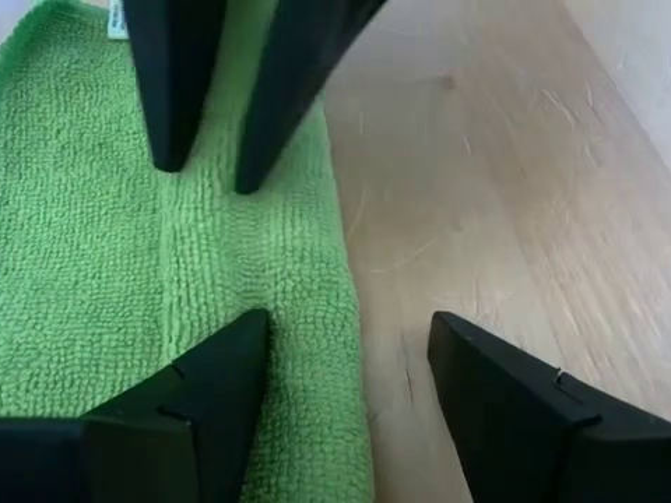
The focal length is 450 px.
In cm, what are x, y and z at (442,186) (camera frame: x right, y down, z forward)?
(3.0, -1.8, 12.9)

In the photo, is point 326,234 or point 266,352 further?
point 326,234

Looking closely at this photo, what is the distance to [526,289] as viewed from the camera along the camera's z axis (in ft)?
0.37

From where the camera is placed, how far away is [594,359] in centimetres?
9.9

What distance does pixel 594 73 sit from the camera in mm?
144

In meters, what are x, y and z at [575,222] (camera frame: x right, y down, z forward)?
(0.062, -0.007, 0.122)

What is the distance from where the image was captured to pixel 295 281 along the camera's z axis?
11.4 centimetres

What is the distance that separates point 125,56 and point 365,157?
0.332 feet

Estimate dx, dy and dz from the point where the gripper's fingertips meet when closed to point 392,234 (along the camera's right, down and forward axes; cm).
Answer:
(1.2, -2.5, 1.4)

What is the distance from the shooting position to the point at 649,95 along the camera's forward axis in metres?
0.14

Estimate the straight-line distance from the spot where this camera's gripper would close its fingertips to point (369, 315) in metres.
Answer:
0.009

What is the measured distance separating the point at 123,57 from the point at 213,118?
61 millimetres

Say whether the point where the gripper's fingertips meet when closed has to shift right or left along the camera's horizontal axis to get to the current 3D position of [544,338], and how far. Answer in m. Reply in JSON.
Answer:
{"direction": "right", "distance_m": 0.045}

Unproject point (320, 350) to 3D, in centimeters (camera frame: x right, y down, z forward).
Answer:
(-0.4, 2.3, 10.5)

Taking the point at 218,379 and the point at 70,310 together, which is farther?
the point at 70,310

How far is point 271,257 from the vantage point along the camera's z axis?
0.12 m

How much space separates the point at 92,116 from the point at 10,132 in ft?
0.09

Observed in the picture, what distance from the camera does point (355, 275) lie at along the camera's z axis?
12.1 centimetres

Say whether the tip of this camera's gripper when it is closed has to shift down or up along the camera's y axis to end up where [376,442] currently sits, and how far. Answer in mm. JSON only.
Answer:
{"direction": "down", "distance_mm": 23}

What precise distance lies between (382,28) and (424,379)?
0.392ft

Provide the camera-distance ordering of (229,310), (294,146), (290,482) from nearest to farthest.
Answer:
(290,482) → (229,310) → (294,146)

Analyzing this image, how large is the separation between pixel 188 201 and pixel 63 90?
7.8cm

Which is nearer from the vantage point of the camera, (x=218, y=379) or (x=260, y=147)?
(x=218, y=379)

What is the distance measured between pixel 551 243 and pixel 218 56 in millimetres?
107

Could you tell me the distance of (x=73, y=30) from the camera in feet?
0.54

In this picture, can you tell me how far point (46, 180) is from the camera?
0.14 meters

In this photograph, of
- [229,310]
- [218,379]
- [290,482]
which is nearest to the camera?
[218,379]
